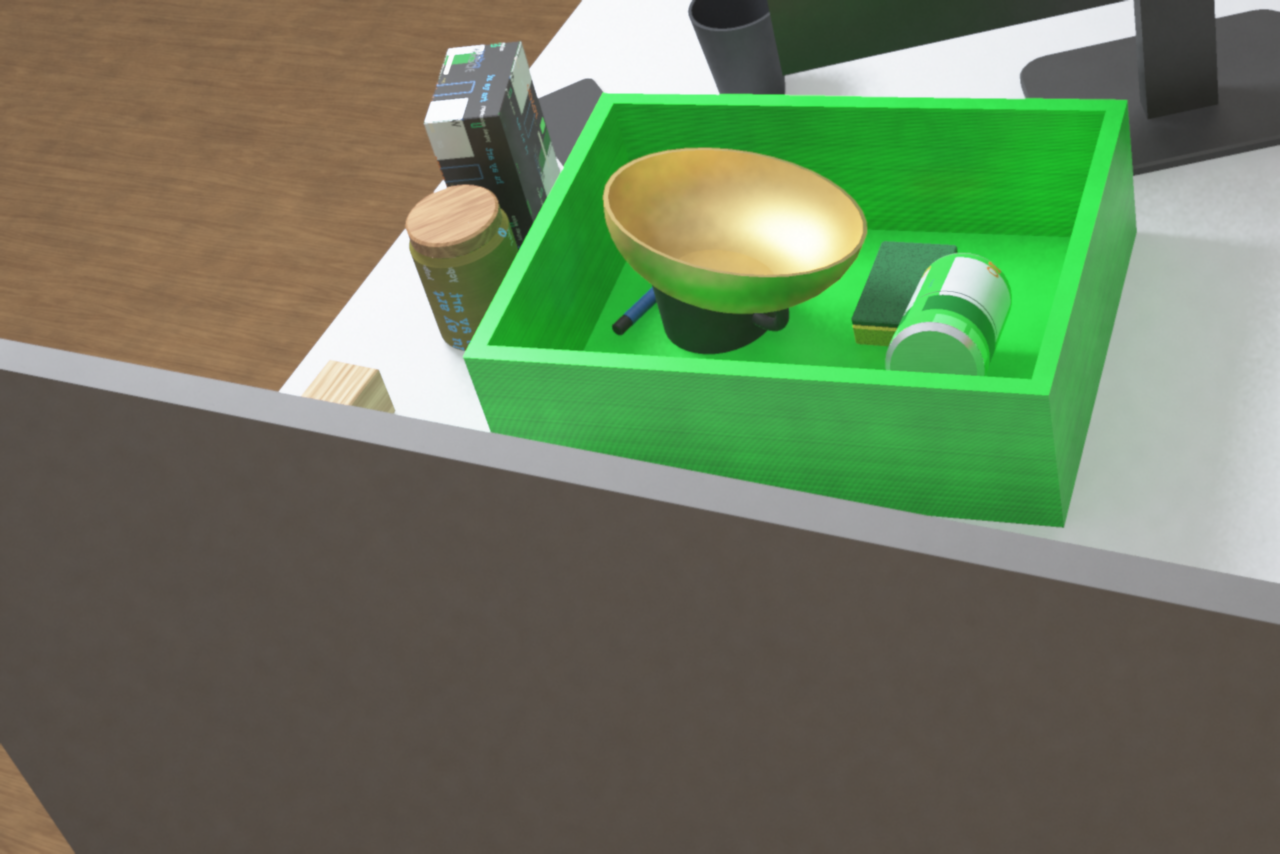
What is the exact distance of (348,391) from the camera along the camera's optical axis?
1.57 meters

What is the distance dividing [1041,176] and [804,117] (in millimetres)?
179

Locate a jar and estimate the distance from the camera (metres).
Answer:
(460, 257), 1.581 metres

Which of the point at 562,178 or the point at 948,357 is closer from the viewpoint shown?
the point at 948,357

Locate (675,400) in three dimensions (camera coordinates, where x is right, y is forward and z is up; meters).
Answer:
(0.024, 1.421, 0.018)

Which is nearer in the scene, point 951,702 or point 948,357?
point 951,702

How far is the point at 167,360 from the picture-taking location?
3.00m

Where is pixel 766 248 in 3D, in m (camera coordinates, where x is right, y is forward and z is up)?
(0.091, 1.536, 0.128)

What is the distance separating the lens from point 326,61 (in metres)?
3.48

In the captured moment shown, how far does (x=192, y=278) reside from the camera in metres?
3.12

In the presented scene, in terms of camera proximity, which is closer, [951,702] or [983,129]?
[951,702]

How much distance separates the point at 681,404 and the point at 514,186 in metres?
0.30

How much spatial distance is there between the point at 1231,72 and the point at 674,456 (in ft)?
1.89

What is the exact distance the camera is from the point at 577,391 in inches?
56.91

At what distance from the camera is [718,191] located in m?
1.55

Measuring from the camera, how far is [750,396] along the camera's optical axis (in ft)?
4.58

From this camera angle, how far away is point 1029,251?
62.57 inches

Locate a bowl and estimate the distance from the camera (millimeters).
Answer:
[732, 228], 1546 millimeters

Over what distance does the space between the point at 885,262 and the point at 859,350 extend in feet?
0.24
